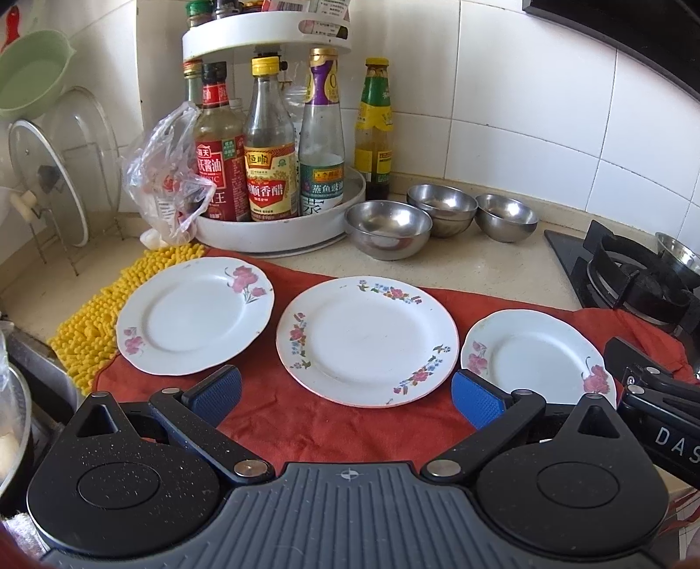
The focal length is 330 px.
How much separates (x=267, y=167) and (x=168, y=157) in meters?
0.135

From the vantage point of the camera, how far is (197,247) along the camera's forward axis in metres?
0.414

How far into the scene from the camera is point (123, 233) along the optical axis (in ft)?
1.564

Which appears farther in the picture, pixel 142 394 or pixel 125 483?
pixel 142 394

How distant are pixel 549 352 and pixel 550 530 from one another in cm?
31.0

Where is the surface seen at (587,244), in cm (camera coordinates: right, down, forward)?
(41.2, -8.9, 45.2)

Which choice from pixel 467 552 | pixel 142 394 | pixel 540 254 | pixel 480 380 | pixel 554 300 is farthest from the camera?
pixel 540 254

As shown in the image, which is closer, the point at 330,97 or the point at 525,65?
the point at 330,97

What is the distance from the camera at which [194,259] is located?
1.208 ft

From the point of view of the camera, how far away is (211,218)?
400mm

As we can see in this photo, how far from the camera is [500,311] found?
0.324 m

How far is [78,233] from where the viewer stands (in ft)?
1.325

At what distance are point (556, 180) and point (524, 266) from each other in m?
0.259

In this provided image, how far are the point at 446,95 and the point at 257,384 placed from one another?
55.7cm

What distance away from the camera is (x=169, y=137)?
1.063 feet

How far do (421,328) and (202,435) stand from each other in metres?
0.273

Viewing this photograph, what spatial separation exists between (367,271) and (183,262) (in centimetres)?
23.0

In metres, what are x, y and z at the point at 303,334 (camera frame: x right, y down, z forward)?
(-0.043, 0.036, 0.307)

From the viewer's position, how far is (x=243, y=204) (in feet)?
1.305

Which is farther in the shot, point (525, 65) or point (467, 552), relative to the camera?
point (525, 65)

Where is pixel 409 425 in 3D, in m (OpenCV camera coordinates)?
(0.047, 0.101, 0.240)

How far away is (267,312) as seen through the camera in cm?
30.5

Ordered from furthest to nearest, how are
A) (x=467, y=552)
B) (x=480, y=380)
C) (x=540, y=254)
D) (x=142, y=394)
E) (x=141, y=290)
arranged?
(x=540, y=254) > (x=141, y=290) > (x=142, y=394) > (x=480, y=380) > (x=467, y=552)
